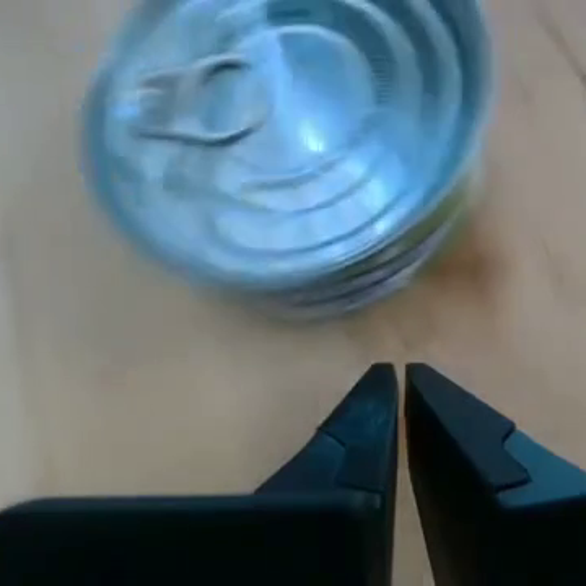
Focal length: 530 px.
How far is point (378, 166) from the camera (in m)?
0.100
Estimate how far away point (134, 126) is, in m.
0.109
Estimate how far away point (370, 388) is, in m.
0.091
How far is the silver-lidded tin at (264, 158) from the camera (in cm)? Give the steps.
Real span ≈ 7.7 cm
Opposite edges: (87, 158), (472, 158)
Apparent span = 472 - 87 = 385 px
Depth = focal length * real span / apparent span = 530 * 7.7 / 385 = 10.6 cm
